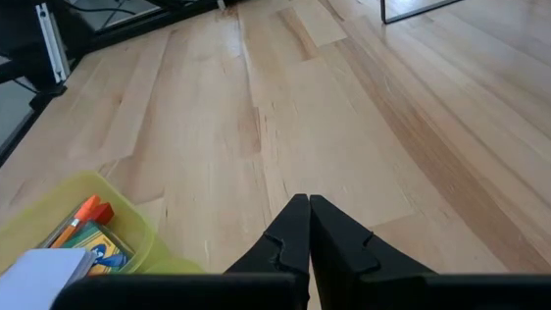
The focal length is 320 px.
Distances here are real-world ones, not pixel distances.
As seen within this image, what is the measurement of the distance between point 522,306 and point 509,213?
0.187 metres

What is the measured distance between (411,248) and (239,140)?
0.180 meters

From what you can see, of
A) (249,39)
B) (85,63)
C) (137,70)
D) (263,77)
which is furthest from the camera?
(85,63)

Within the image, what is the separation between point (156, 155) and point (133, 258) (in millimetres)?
146

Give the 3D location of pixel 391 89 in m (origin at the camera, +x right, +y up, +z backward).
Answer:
(0.111, 0.062, -0.302)

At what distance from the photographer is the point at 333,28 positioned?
431 millimetres

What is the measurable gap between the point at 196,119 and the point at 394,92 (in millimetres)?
210

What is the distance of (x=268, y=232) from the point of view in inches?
3.00

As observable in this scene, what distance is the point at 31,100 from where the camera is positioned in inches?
20.74

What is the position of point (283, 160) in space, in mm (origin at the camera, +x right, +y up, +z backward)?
(7, -5, -270)

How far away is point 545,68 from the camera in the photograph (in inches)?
10.43

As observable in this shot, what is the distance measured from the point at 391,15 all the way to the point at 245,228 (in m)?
0.350

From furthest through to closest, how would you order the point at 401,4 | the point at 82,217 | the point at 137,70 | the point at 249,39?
1. the point at 137,70
2. the point at 249,39
3. the point at 401,4
4. the point at 82,217

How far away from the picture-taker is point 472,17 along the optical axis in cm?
35.8

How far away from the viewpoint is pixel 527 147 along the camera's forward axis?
0.703ft

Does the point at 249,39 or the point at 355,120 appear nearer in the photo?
the point at 355,120

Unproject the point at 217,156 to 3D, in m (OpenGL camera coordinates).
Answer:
(-0.054, -0.001, -0.299)

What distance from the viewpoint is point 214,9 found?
649 mm

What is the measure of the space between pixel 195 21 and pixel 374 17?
36.1cm

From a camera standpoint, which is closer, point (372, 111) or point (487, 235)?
point (487, 235)

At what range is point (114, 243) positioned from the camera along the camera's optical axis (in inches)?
8.43

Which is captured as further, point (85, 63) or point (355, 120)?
point (85, 63)

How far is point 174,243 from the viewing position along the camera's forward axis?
9.35 inches
